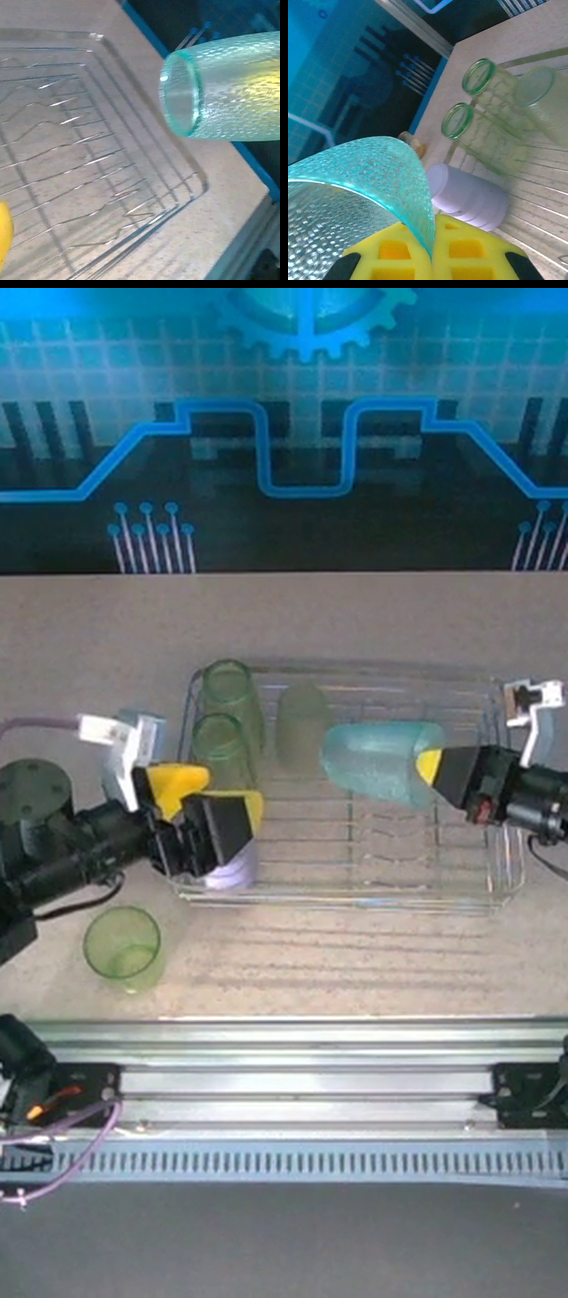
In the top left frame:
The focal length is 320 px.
1. In this picture, the teal cup at (259, 85) is left of the gripper or right?
right
2. How far forward, along the gripper's axis, is the teal cup at (259, 85) from the tips of the jaws? In centimetres, please. A rough figure will do. Number only.
9
